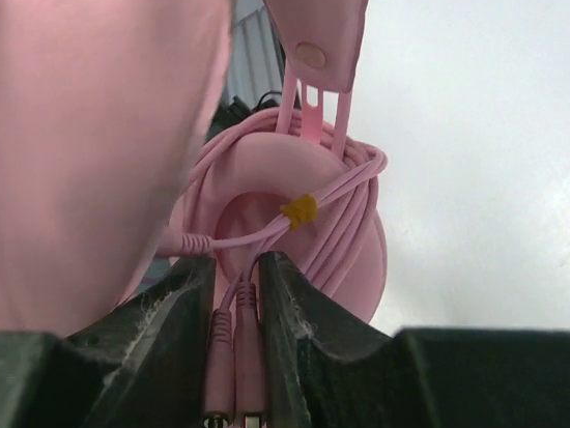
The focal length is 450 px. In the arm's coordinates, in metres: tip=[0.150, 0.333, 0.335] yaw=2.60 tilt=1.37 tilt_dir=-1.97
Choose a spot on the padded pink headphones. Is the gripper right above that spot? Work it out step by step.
Padded pink headphones: at (22, 46)
Going straight down, the gripper lands at: (458, 355)
Gap right in the picture ≈ 0.026 m (measured in the arm's xy plane; from this camera angle, the point appears left of the landing spot)
Gap up in the picture ≈ 0.004 m
Picture right, in the arm's axes = (cos(yaw), sin(yaw)) = (cos(2.60), sin(2.60)) = (-0.857, 0.516)
Picture up, in the arm's axes = (-sin(yaw), cos(yaw)) = (-0.516, -0.857)
Move = gap right × picture right + gap up × picture up = 0.026 × (-0.857, 0.516) + 0.004 × (-0.516, -0.857) = (-0.024, 0.010) m
New position = tip + move = (0.150, 0.333) + (-0.024, 0.010) = (0.126, 0.343) m
Length of the move = √((-0.024)² + 0.010²) = 0.026 m
Lined up (within 0.02 m)? 0.026 ≥ 0.02, so no
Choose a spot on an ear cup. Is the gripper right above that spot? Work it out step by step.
Ear cup: at (273, 168)
Going straight down, the gripper lands at: (458, 355)
Gap right in the picture ≈ 0.004 m
Gap up in the picture ≈ 0.041 m
Picture right, in the arm's axes = (cos(yaw), sin(yaw)) = (cos(2.60), sin(2.60)) = (-0.857, 0.516)
Picture up, in the arm's axes = (-sin(yaw), cos(yaw)) = (-0.516, -0.857)
Move = gap right × picture right + gap up × picture up = 0.004 × (-0.857, 0.516) + 0.041 × (-0.516, -0.857) = (-0.025, -0.033) m
New position = tip + move = (0.150, 0.333) + (-0.025, -0.033) = (0.125, 0.300) m
Length of the move = √((-0.025)² + (-0.033)²) = 0.041 m
Lined up (within 0.02 m)? 0.041 ≥ 0.02, so no
